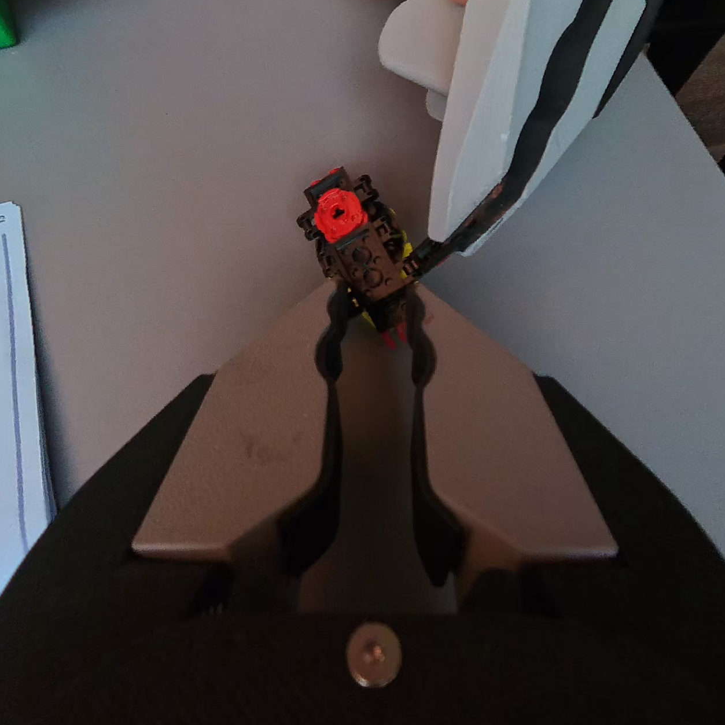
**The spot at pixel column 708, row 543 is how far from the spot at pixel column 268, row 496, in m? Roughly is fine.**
0.06 m

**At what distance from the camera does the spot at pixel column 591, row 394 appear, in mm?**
167 mm

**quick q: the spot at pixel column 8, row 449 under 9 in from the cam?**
yes

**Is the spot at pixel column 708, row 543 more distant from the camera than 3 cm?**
yes

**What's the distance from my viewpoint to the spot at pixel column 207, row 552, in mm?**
66 mm

